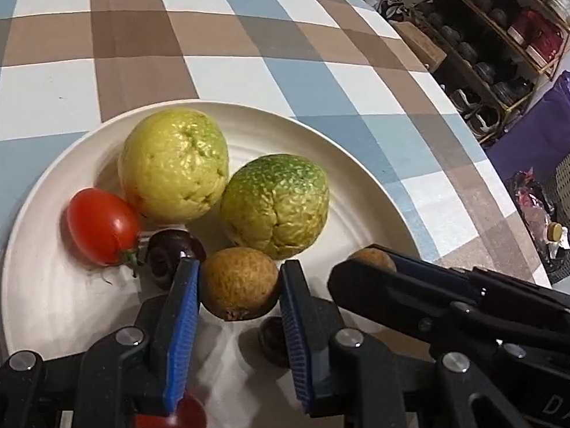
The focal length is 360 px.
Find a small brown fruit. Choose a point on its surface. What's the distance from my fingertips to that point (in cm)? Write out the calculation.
Where the fingertips would meet: pixel (239, 271), depth ≈ 13.1 cm
Small brown fruit: pixel (241, 283), depth ≈ 11.9 cm
Forward = object depth - fingertip depth = 11.9 - 13.1 = -1.2 cm
Right of the fingertips ≈ 0.1 cm
Down from the fingertips ≈ 0.2 cm
Straight-line distance = √(forward² + right² + down²) = √((-1.2)² + 0.1² + 0.2²) = 1.2 cm
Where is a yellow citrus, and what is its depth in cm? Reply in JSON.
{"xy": [174, 164], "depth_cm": 16.0}
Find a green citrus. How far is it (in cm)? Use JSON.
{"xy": [275, 205], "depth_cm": 16.6}
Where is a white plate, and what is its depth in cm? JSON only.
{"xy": [40, 278], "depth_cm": 14.3}
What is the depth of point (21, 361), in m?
0.06
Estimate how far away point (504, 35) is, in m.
1.17
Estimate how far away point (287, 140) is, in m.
0.24
